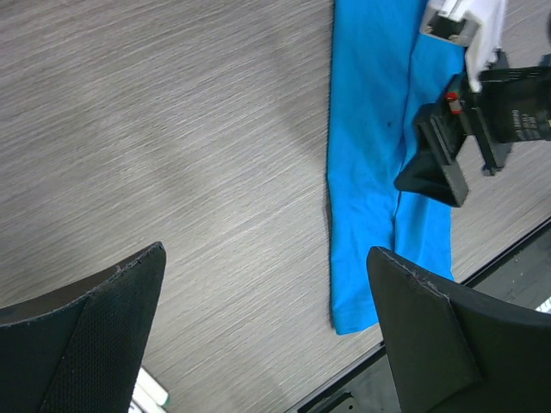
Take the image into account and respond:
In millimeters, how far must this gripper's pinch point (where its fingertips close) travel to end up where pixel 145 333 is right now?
59

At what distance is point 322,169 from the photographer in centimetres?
37.4

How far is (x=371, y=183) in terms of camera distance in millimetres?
383

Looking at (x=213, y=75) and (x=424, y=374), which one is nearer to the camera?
(x=424, y=374)

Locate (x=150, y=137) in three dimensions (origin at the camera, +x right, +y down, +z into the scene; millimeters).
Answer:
(-117, -66, 312)

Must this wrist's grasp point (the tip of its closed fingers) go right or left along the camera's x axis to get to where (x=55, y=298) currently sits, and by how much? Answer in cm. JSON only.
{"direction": "left", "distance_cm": 5.4}

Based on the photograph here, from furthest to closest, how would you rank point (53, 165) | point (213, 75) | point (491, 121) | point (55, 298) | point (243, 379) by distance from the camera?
point (243, 379)
point (213, 75)
point (53, 165)
point (491, 121)
point (55, 298)

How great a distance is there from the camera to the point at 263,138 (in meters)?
0.347

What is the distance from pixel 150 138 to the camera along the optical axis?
0.312 metres

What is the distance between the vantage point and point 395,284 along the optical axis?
11.7 centimetres

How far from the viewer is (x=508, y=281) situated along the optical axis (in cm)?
49.9

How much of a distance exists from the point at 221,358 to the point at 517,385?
346 mm

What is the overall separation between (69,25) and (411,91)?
348mm

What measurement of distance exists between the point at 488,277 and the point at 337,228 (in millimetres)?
271

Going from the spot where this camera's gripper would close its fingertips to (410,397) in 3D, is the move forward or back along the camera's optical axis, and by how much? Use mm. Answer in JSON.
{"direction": "back", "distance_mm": 44}

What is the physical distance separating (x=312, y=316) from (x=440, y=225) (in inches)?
7.92

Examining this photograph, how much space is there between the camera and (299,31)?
0.344 metres

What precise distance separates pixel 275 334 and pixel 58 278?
0.743 feet

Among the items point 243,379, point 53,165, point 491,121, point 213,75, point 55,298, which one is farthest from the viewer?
point 243,379

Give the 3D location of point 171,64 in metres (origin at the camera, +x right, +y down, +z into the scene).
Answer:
(-0.096, -0.132, 0.309)

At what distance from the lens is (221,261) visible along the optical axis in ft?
1.151

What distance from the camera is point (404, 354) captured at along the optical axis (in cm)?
10.9

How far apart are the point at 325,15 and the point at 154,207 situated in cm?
26.4

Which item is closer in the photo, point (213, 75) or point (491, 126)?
point (491, 126)

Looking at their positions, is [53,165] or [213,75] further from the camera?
[213,75]

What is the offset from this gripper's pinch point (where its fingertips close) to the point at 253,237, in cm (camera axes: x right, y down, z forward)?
(-2.1, 1.2, 20.9)

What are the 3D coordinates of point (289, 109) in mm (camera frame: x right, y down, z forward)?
(14, -103, 352)
